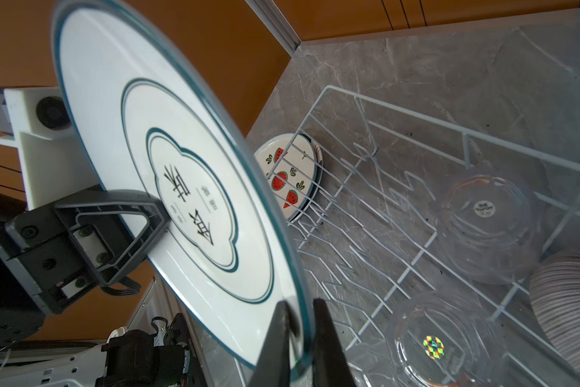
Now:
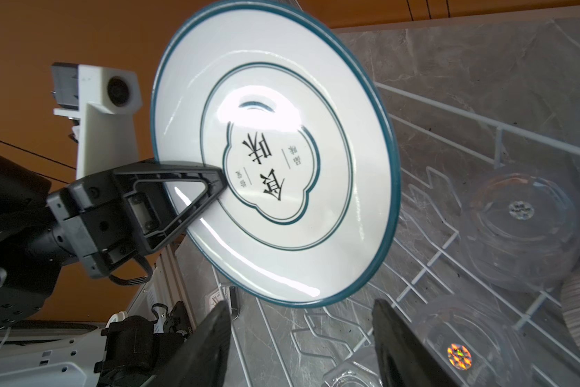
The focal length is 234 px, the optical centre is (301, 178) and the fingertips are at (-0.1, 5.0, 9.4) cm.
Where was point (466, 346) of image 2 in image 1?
[442, 337]
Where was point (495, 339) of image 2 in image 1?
[464, 330]
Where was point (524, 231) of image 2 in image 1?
[488, 228]
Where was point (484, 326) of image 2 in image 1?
[455, 318]
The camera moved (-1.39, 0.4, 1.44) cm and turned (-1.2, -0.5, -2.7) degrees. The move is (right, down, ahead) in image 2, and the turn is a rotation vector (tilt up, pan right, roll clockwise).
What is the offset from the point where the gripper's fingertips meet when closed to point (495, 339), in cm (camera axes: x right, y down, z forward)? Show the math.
In image 1: (464, 330)
Lens distortion: small
Without the rotation = (464, 330) rotated by (1.2, 0.5, 2.7) degrees = (458, 331)
Shift in x = 458 - 495 = -37 px
Pixels from centre = 458 - 301 = 157 px
Depth = (focal length * move right - pixels from centre * move ahead) / shift = (234 * (-1.39) - 157 * 1.44) / (-37) = (-325.26 - 226.08) / (-37) = -551.34 / (-37) = 14.9 cm
Right of the camera: about 12.4 cm
Down from the camera: about 9.7 cm
Offset = (right, down, depth) - fingertips = (12.4, 9.7, 14.9) - (-0.1, 5.0, 9.4) = (12.5, 4.7, 5.5) cm
Between the fingers? no
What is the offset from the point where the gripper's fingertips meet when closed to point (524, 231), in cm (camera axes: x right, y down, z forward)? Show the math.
In image 1: (488, 228)
Lens distortion: small
Without the rotation = (488, 228) rotated by (1.2, 0.5, 2.7) degrees = (488, 232)
Shift in x = 488 - 524 = -36 px
Pixels from centre = 488 - 301 = 187 px
Depth = (focal length * move right - pixels from centre * move ahead) / shift = (234 * (-1.39) - 187 * 1.44) / (-36) = (-325.26 - 269.28) / (-36) = -594.54 / (-36) = 16.5 cm
Right of the camera: about 15.8 cm
Down from the camera: about 3.5 cm
Offset = (right, down, depth) - fingertips = (15.8, 3.5, 16.5) - (-0.1, 5.0, 9.4) = (15.9, -1.5, 7.1) cm
Between the fingers? no
